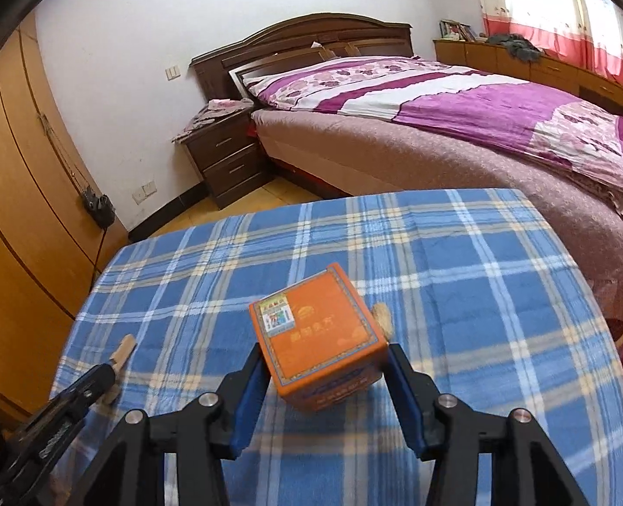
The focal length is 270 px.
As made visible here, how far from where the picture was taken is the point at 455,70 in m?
1.40

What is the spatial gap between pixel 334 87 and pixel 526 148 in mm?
1141

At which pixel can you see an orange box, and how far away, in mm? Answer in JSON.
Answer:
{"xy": [321, 341], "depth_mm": 91}

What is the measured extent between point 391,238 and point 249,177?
1.51 meters

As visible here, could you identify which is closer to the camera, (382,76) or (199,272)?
(199,272)

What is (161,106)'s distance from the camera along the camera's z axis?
4.412 feet

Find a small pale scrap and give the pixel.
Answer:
(382, 317)

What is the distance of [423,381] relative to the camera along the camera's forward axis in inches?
3.03

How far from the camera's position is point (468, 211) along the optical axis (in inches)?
8.64

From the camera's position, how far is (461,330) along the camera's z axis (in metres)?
0.14

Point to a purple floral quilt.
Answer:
[478,97]

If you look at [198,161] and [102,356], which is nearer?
[102,356]

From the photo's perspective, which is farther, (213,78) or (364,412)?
(213,78)

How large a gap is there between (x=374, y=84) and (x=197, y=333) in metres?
1.44

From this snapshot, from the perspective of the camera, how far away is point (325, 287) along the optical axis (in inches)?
4.17

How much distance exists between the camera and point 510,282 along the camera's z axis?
0.502 ft

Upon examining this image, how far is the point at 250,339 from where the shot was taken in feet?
0.58

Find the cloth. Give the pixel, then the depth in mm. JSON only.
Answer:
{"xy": [456, 284], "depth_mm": 166}

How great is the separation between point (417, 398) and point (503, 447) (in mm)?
34

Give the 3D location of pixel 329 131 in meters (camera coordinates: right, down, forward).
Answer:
(0.061, -0.448, 0.905)

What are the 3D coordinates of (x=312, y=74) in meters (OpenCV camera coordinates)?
(-0.009, -1.152, 1.437)
